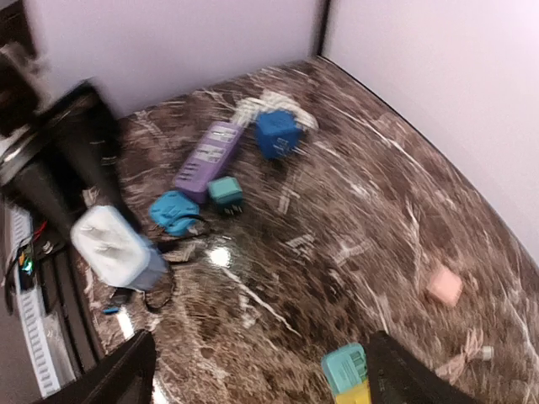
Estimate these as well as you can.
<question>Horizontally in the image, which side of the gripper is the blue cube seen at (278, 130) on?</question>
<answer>Right</answer>
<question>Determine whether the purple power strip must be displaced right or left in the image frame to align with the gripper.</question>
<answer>Right</answer>
